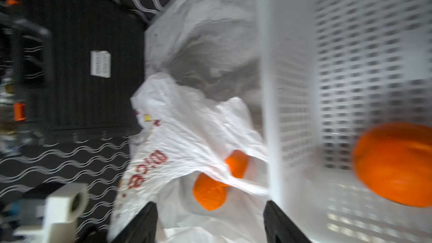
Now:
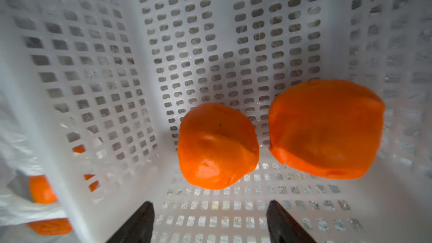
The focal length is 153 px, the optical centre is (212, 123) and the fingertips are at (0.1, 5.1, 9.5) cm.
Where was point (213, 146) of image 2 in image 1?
[429, 155]
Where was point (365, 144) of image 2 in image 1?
out of view
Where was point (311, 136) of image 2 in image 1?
out of view
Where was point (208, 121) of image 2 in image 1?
[412, 134]
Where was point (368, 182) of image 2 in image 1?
out of view
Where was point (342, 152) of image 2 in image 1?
out of view
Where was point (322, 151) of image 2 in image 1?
out of view
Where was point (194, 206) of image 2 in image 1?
[373, 217]
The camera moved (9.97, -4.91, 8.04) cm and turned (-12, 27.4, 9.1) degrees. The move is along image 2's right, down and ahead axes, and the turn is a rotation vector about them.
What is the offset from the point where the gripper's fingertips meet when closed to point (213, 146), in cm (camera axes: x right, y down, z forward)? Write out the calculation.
In image 1: (429, 155)
Lens distortion: small
With the camera's turn undone = (429, 155) rotated by (12, -27.4, -9.1) degrees = (291, 99)
Disparity in x = 291 − 213 = 78 px
Pixels from centre = 291 − 212 = 79 px
Depth = (focal length × move right − pixels from centre × move ahead) / disparity = (153 × 9.97 − 79 × 8.04) / 78 = (1525.41 − 635.16) / 78 = 890.25 / 78 = 11.4 cm
Right of the camera = (x − centre x) × depth / focal length = (213 − 212) × 11.4 / 153 = 0.1 cm
Down from the camera = (y − centre y) × depth / focal length = (146 − 123) × 11.4 / 153 = 1.7 cm
From the fingertips = (right, down, depth) − fingertips = (0.1, 1.7, 11.4) − (0.1, 5.1, 9.5) = (0.0, -3.4, 1.9) cm
Would the fingertips close on that exact spot? no
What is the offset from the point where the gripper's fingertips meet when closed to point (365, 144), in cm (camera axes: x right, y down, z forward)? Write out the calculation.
In image 1: out of view, so can't triangulate
Depth by eye ≈ 9.2 cm
Right of the camera = (x − centre x) × depth / focal length = (365 − 212) × 9.2 / 153 = 9.2 cm
Down from the camera = (y − centre y) × depth / focal length = (144 − 123) × 9.2 / 153 = 1.3 cm
From the fingertips = (right, down, depth) − fingertips = (9.2, 1.3, 9.2) − (0.1, 5.1, 9.5) = (9.1, -3.8, -0.3) cm
Would the fingertips close on that exact spot? no
